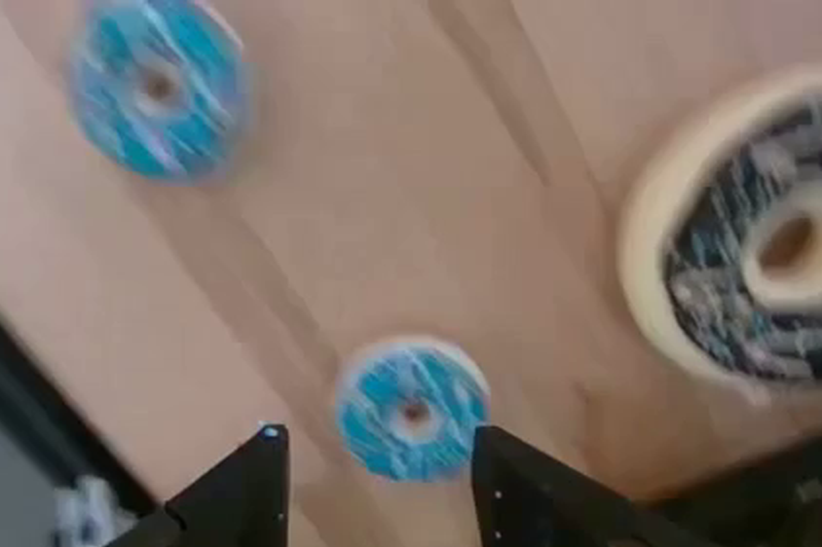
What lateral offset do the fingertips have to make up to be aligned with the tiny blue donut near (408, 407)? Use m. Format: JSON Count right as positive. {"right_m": 0.013}
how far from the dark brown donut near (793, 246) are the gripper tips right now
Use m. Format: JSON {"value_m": 0.124}
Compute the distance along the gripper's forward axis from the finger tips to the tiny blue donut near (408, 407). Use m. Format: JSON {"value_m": 0.079}
